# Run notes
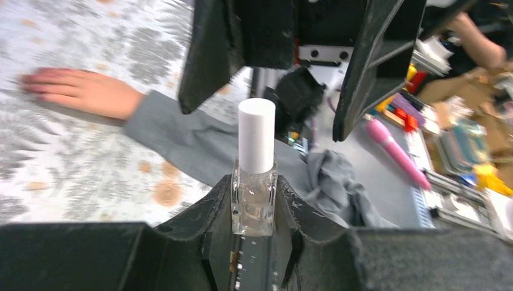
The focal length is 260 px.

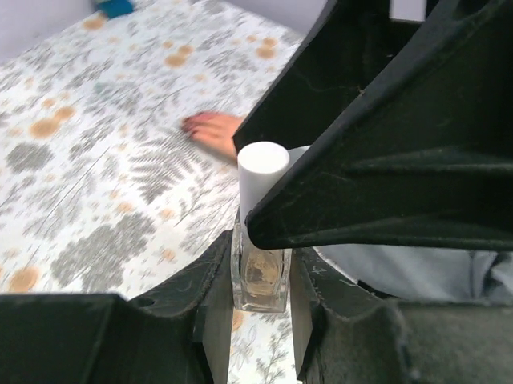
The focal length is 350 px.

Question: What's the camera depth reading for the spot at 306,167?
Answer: 8.9 cm

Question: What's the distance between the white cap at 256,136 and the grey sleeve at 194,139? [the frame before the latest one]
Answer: 34.1 cm

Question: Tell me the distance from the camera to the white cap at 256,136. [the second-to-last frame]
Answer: 10.4 cm

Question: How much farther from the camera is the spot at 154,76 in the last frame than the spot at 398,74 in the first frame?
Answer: 48.1 cm

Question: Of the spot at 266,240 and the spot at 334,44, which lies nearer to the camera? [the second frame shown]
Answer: The spot at 266,240

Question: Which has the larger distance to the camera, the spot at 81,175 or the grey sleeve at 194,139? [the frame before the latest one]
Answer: The grey sleeve at 194,139

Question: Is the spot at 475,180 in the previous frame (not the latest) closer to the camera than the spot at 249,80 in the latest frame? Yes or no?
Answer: No

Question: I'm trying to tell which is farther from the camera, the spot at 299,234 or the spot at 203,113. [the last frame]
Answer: The spot at 203,113

